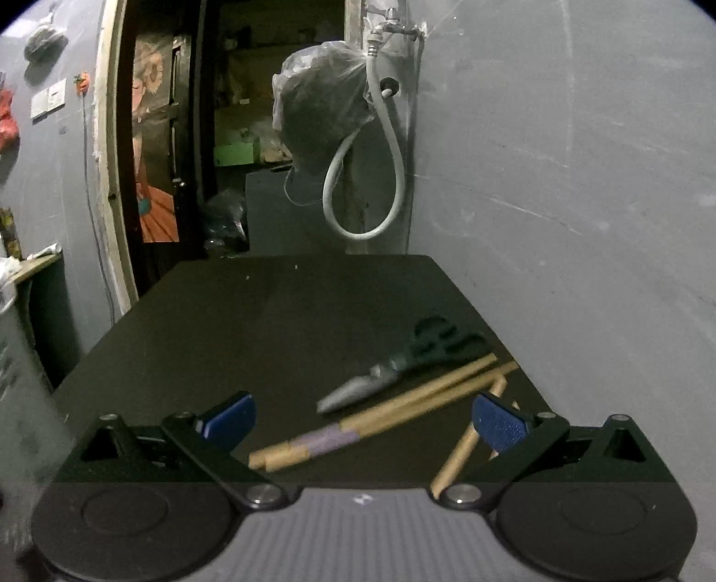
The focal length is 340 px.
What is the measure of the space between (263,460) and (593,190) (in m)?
0.301

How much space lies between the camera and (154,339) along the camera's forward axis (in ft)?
1.151

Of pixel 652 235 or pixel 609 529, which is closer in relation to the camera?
pixel 609 529

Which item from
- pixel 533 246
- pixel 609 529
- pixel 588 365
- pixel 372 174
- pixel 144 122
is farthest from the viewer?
pixel 144 122

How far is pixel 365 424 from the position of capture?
9.27 inches

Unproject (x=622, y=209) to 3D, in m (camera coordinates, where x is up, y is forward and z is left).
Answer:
(0.057, 0.169, -0.173)

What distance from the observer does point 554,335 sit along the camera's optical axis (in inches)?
10.13

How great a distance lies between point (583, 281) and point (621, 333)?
5.5 centimetres

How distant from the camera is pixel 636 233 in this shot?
0.160 metres

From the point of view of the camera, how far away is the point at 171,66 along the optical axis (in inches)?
48.98

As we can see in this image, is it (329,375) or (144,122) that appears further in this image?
(144,122)

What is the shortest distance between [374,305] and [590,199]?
284 mm

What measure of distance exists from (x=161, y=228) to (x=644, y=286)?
1860 millimetres

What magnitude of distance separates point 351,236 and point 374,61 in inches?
15.45

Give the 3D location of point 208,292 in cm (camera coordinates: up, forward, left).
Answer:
(0.0, 47.2, 22.2)

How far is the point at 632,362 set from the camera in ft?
0.536

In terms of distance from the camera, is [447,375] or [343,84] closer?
[447,375]

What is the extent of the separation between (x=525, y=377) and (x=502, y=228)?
0.545ft

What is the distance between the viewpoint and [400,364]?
29.7 centimetres

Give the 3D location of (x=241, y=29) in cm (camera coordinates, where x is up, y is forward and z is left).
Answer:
(166.8, 159.2, 74.2)

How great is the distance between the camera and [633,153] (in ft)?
0.492

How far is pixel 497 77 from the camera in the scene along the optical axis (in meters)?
0.312

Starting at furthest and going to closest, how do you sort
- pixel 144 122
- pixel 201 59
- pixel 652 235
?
1. pixel 201 59
2. pixel 144 122
3. pixel 652 235
